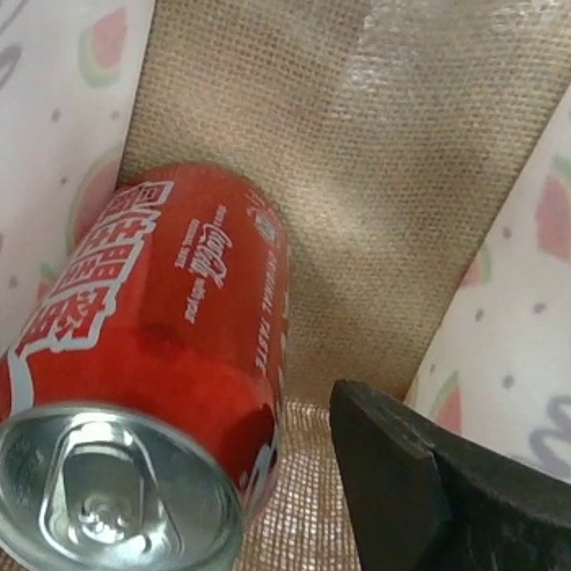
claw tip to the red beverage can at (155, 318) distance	0.031m
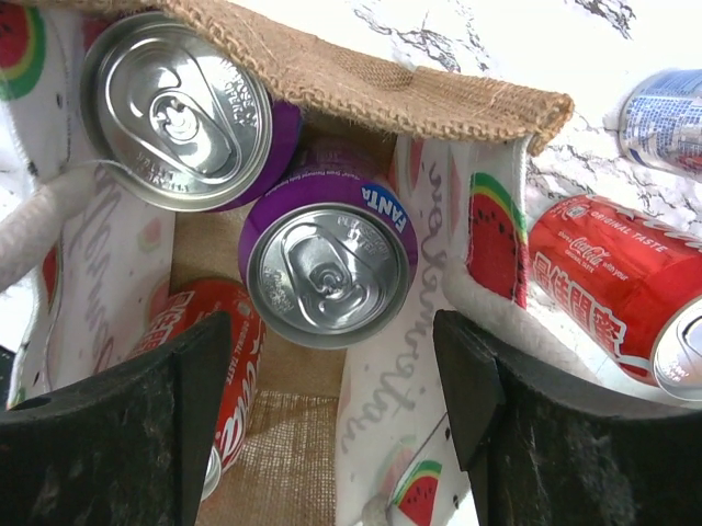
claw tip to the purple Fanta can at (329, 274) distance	0.017m
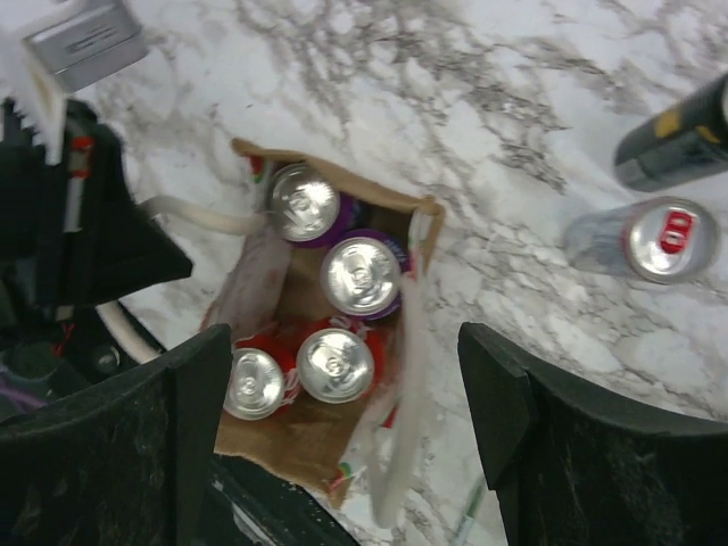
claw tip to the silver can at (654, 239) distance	0.214m
